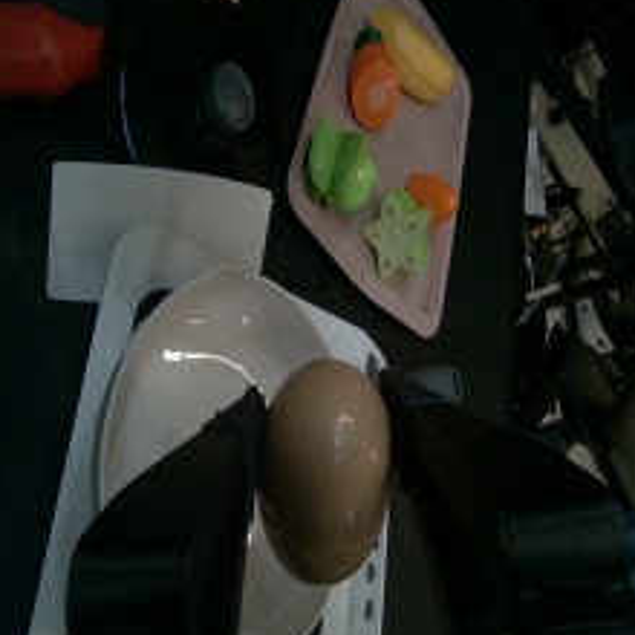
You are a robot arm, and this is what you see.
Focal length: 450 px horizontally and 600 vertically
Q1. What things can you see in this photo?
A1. There is a brown egg in a dark gripper, a white dish, a white board, a pink tray of toy produce, a round black item with a grey knob, and something red at the edge.

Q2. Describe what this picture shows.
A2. A dark two-fingered gripper holds a brown egg over a white dish on a dark table, with a pink tray of colourful toy food nearby.

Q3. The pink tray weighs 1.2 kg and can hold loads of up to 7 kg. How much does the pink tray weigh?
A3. 1.2 kg

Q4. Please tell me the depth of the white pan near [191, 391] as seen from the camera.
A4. 0.198 m

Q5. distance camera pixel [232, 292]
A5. 0.203 m

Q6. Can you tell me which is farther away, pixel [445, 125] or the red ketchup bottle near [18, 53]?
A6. pixel [445, 125]

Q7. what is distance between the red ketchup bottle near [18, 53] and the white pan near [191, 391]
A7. 0.137 m

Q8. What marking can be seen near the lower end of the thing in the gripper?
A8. A thin line, like a seam or crack, curves around it.

